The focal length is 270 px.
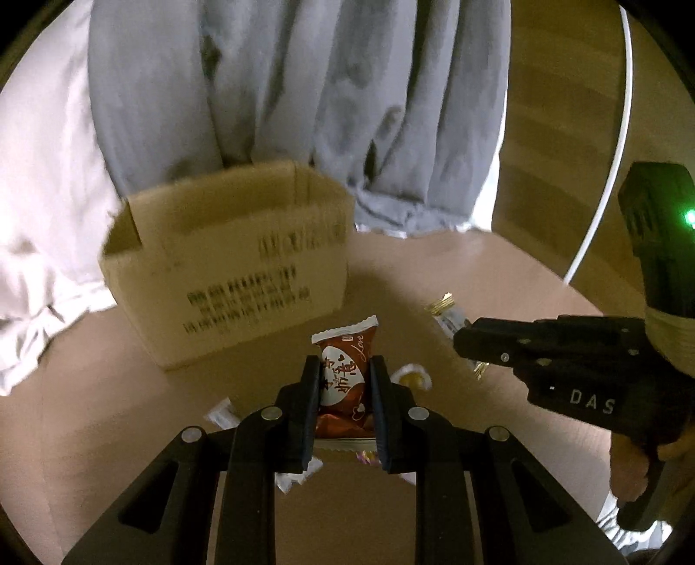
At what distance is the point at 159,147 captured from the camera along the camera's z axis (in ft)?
0.759

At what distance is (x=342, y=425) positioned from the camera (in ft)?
0.322

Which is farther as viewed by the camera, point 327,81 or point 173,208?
point 327,81

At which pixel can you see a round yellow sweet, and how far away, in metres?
[412, 376], 0.256 metres

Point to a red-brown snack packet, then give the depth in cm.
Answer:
[345, 378], 10.8 cm

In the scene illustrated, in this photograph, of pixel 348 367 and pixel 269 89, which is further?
pixel 269 89

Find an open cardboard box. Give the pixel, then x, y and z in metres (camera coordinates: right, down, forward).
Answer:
(226, 269), at (-0.097, -0.020, 0.204)

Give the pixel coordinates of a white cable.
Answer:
(613, 174)

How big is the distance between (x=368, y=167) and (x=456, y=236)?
0.236 m

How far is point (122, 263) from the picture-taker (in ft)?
0.479

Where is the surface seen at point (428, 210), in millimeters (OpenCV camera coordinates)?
(177, -176, 524)

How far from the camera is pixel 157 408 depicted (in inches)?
7.93

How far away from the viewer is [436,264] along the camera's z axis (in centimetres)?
43.5

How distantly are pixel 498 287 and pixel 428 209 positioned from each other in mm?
222

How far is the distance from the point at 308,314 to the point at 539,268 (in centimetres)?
51.2

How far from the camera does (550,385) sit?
8.0cm

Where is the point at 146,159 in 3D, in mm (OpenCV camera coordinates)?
(-251, -171, 238)

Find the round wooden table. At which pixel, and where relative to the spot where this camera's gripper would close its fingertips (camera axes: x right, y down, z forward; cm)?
[130, 413], offset (-21.9, 8.7, 5.8)

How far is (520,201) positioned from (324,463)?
0.608 meters

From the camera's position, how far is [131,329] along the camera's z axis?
0.269 meters

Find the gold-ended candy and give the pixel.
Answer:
[443, 306]

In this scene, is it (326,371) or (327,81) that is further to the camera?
(327,81)

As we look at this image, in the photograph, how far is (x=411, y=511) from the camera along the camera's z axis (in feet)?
0.524
